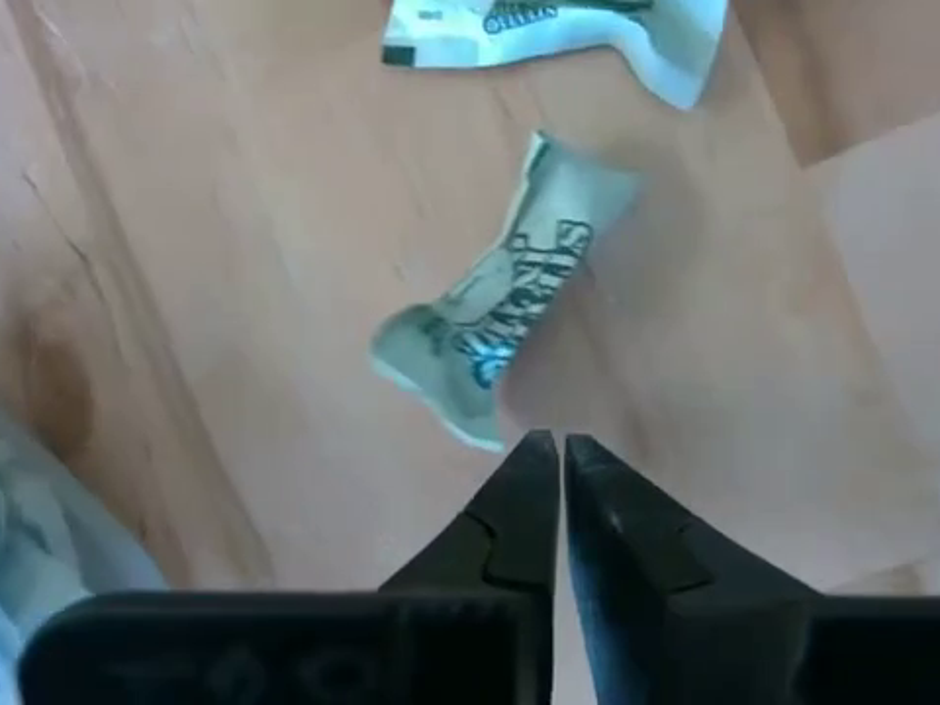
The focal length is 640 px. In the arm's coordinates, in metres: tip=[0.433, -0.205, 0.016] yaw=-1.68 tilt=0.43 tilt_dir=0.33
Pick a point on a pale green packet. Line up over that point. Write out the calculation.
Pale green packet: at (449, 341)
Going straight down, the gripper lands at: (570, 463)
Gap right in the picture ~ -0.020 m
Gap up in the picture ~ 0.022 m
Picture right, in the arm's axes = (cos(yaw), sin(yaw)) = (cos(-1.68), sin(-1.68)) = (-0.109, -0.994)
Picture up, in the arm's axes = (-sin(yaw), cos(yaw)) = (0.994, -0.109)
Move = gap right * picture right + gap up * picture up = -0.020 * (-0.109, -0.994) + 0.022 * (0.994, -0.109) = (0.024, 0.017) m
Goal = tip + move = (0.433, -0.205) + (0.024, 0.017) = (0.457, -0.188) m
Distance to move = sqrt(0.024**2 + 0.017**2) = 0.029 m
Lined up before moving (within 0.02 m)? 0.029 >= 0.02, so no
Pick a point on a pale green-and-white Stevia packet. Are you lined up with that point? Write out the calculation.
Pale green-and-white Stevia packet: at (445, 32)
Going straight down, the gripper lands at: (570, 463)
Gap right in the picture ~ -0.021 m
Gap up in the picture ~ 0.078 m
Picture right, in the arm's axes = (cos(yaw), sin(yaw)) = (cos(-1.68), sin(-1.68)) = (-0.109, -0.994)
Picture up, in the arm's axes = (-sin(yaw), cos(yaw)) = (0.994, -0.109)
Move = gap right * picture right + gap up * picture up = -0.021 * (-0.109, -0.994) + 0.078 * (0.994, -0.109) = (0.080, 0.012) m
Goal = tip + move = (0.433, -0.205) + (0.080, 0.012) = (0.513, -0.193) m
Distance to move = sqrt(0.080**2 + 0.012**2) = 0.081 m
Lined up (within 0.02 m)? 0.081 >= 0.02, so no
